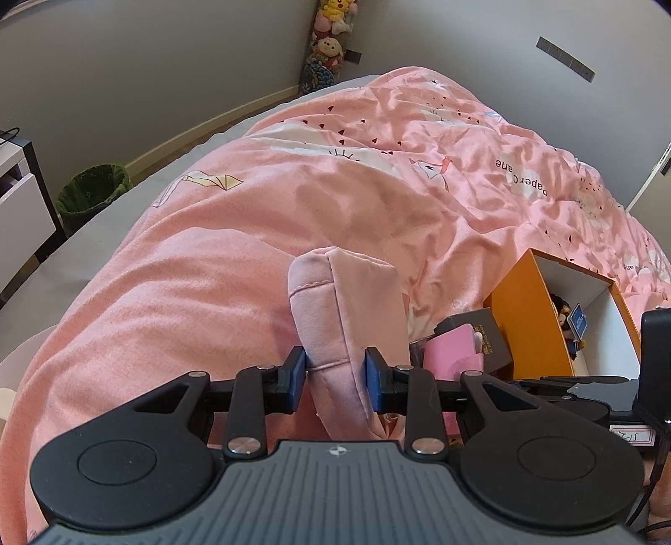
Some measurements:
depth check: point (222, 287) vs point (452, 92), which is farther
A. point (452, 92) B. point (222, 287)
A. point (452, 92)

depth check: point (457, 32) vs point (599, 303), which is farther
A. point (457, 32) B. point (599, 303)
A. point (457, 32)

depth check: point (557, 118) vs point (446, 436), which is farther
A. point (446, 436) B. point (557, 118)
B. point (557, 118)

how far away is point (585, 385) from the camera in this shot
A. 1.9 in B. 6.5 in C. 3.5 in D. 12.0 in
B. 6.5 in

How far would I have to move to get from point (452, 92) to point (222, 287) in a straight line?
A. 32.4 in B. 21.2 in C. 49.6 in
C. 49.6 in

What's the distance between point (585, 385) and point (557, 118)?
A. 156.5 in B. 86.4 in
B. 86.4 in

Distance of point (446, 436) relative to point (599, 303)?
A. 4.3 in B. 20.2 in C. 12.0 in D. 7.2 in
B. 20.2 in

